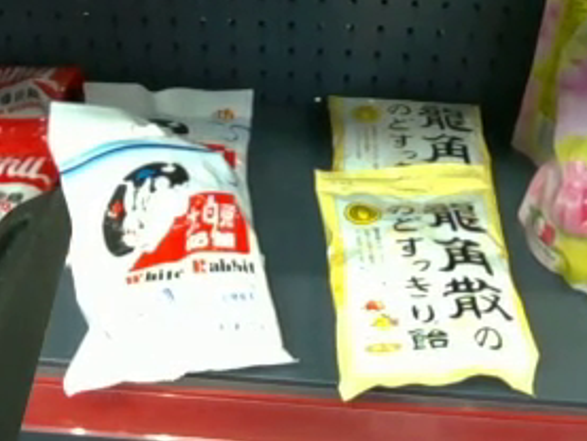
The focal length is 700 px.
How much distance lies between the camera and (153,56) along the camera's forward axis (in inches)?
23.56

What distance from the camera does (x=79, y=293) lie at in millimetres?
452

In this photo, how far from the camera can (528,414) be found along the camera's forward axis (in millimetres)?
430

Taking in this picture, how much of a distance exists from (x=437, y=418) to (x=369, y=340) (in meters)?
0.06

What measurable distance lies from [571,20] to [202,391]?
364 millimetres

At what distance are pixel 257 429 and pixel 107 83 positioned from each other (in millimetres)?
344

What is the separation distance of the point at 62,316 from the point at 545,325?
12.76 inches

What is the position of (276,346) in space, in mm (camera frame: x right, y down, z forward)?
(-11, 79, 433)

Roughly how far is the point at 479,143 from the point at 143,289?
303 mm

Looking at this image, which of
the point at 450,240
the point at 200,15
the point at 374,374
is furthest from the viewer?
the point at 200,15

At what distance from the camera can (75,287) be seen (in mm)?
459

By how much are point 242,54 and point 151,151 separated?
6.44 inches

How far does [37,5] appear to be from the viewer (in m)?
0.57

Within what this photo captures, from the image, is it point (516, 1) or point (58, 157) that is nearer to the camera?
point (58, 157)

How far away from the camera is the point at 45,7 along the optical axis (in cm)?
56.9

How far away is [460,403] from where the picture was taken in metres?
0.42

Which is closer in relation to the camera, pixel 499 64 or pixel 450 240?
pixel 450 240

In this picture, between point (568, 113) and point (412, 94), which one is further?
point (412, 94)

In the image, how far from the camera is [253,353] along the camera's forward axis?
0.43m

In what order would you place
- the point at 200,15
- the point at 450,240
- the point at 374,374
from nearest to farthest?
the point at 374,374 → the point at 450,240 → the point at 200,15

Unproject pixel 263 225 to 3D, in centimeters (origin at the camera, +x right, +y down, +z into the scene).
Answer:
(-2.2, 0.5, 52.4)

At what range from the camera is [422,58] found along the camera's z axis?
58.6 cm

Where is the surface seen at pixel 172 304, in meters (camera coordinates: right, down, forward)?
(-0.073, 0.051, 0.422)
